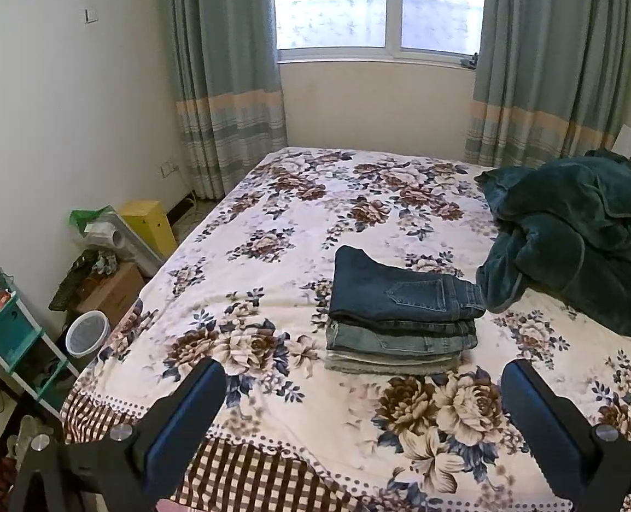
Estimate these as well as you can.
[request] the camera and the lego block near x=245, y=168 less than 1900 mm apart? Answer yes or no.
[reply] I can't see the lego block here.
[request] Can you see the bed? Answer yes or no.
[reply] Yes.
